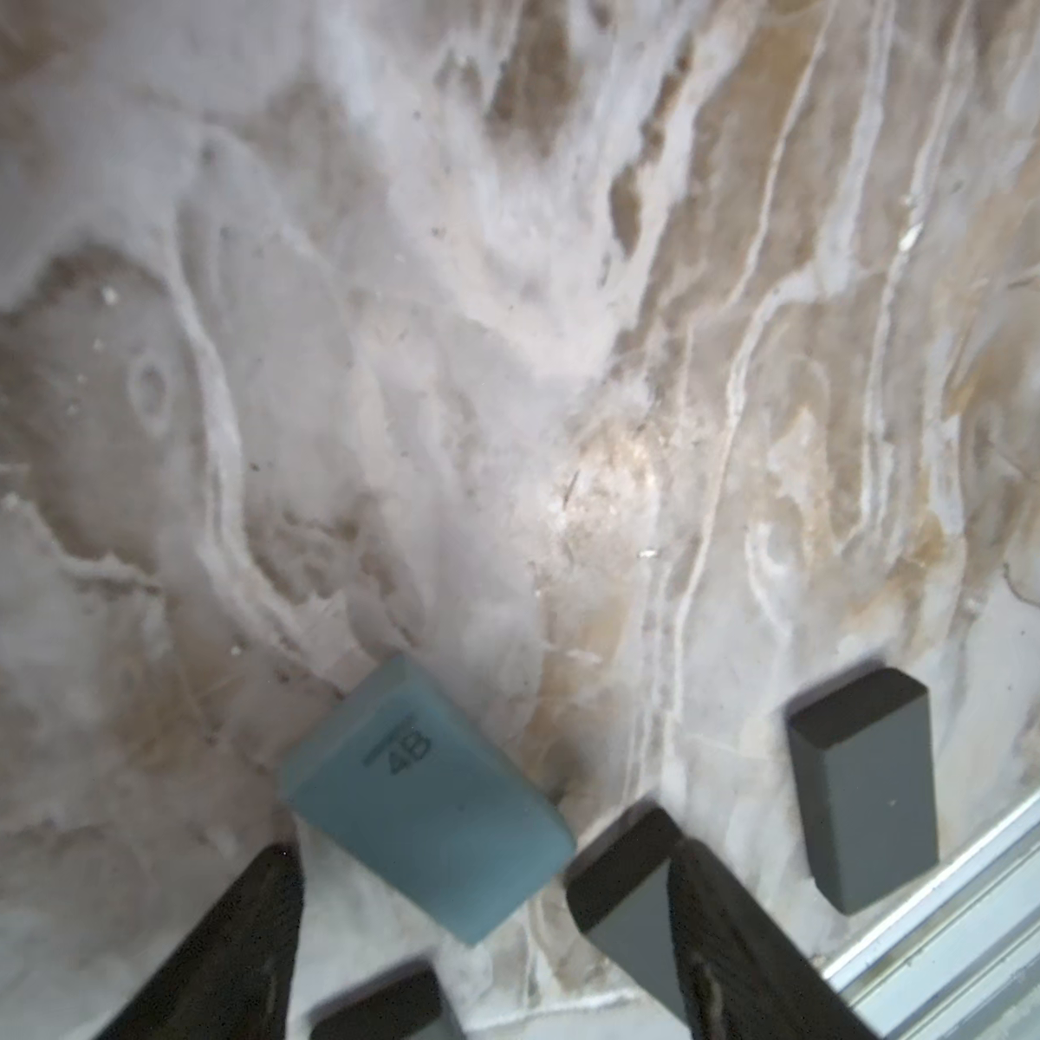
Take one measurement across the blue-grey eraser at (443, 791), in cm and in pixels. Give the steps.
Real size ≈ 2.6 cm
Opposite edges: (367, 866), (492, 745)
Apparent size = sqrt((492 - 367)^2 + (866 - 745)^2) = 174 px
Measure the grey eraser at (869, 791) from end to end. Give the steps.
Real size ≈ 4.5 cm
Opposite edges: (852, 682), (886, 893)
Apparent size = sqrt((886 - 852)^2 + (893 - 682)^2) = 214 px
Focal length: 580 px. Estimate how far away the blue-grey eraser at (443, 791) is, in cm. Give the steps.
Depth = focal length * real size / apparent size = 580 * 2.6 / 174 = 8.7 cm
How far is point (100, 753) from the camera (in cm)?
8.4
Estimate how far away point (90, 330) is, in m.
0.07
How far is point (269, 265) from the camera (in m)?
0.07
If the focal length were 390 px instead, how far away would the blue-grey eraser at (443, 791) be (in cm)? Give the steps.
Depth = focal length * real size / apparent size = 390 * 2.6 / 174 = 5.8 cm
